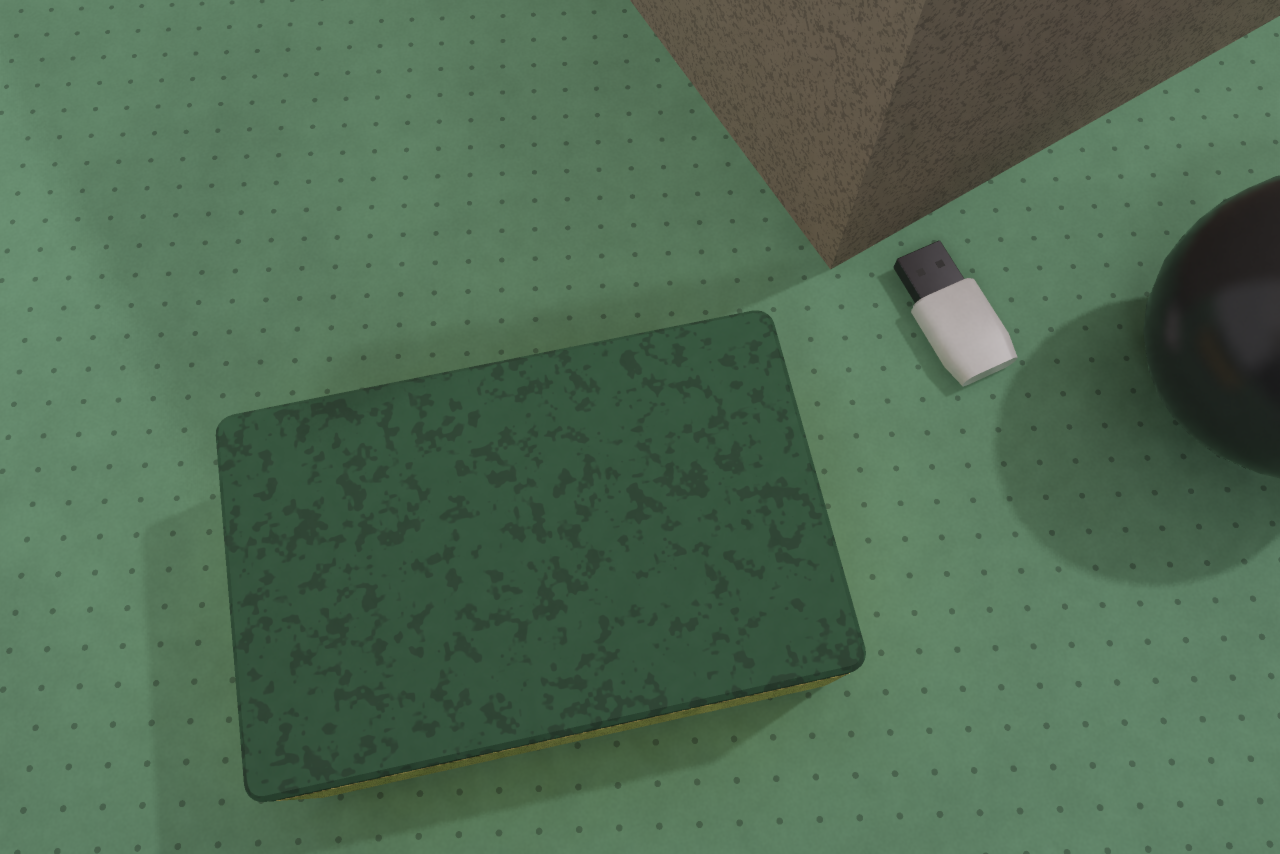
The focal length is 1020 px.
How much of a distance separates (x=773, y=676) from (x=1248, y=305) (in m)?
0.112

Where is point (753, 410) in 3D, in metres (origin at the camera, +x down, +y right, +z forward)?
(-0.003, 0.022, 0.200)

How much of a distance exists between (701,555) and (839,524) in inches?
1.98

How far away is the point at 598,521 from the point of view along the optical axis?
0.633 ft

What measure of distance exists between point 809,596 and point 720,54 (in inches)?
5.21

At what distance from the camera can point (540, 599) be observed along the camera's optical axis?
18.8cm

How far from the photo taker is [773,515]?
193 millimetres

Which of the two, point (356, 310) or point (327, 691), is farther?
point (356, 310)

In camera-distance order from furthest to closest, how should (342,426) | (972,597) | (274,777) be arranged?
(972,597) > (342,426) > (274,777)

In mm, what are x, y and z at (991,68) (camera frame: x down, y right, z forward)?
(-70, 69, 199)

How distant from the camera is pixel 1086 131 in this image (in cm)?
26.1

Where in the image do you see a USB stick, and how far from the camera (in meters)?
(954, 315), 0.237 meters

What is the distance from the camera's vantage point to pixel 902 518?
0.228 m

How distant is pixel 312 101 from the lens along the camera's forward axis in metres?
0.267

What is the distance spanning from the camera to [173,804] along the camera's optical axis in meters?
0.211

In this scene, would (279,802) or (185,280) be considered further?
(185,280)

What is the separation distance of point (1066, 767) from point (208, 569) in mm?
190

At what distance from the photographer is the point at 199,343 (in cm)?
24.4
